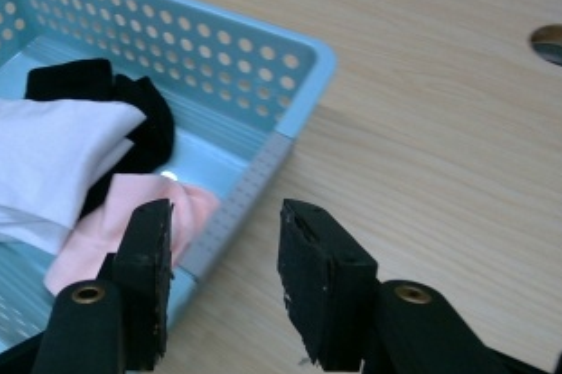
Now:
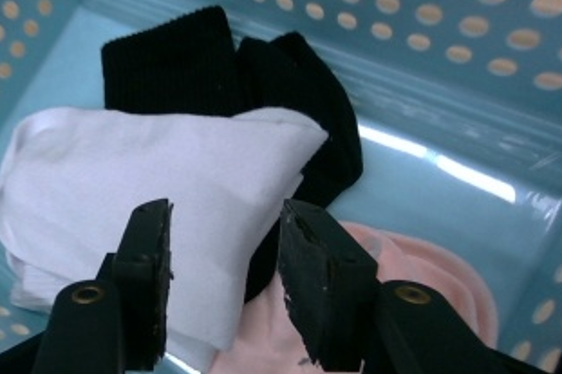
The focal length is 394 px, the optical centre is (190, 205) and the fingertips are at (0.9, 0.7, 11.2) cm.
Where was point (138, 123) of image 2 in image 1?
[40, 104]
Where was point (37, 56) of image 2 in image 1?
out of view
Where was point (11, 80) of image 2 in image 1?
out of view
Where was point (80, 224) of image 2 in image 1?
out of view
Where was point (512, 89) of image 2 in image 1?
[248, 115]
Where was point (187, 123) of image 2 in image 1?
[68, 103]
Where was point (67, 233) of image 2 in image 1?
out of view
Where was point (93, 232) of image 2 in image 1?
out of view
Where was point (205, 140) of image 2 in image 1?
[76, 111]
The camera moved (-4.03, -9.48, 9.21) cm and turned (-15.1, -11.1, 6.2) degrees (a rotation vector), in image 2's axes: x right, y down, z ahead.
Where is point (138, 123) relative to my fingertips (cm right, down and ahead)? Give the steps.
In image 1: (40, 104)
Lens distortion: small
Without the rotation = (40, 104) rotated by (15.1, 11.1, -6.2) degrees = (96, 7)
Shift in y = 7 − 123 = -116 px
Pixels from centre = 7 − 205 = -198 px
Depth = (focal length × move down − pixels from centre × move ahead) / shift = (394 × (-9.48) − (-198) × 9.21) / (-116) = (-3735.12 − (-1823.58)) / (-116) = -1911.54 / (-116) = 16.5 cm
Right of the camera = (x − centre x) × depth / focal length = (138 − 190) × 16.5 / 394 = -2.2 cm
Down from the camera = (y − centre y) × depth / focal length = (123 − 205) × 16.5 / 394 = -3.4 cm
Offset = (right, down, depth) − fingertips = (-2.2, -3.4, 16.5) − (0.9, 0.7, 11.2) = (-3.1, -4.1, 5.3) cm
Between the fingers? no
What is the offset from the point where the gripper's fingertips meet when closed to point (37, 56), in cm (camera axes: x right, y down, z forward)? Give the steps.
In image 1: out of view, so can't triangulate
Estimated depth ≈ 23.8 cm
Right of the camera ≈ -9.4 cm
Down from the camera ≈ -9.1 cm
Offset = (right, down, depth) − fingertips = (-9.4, -9.1, 23.8) − (0.9, 0.7, 11.2) = (-10.3, -9.8, 12.6) cm
Between the fingers? no
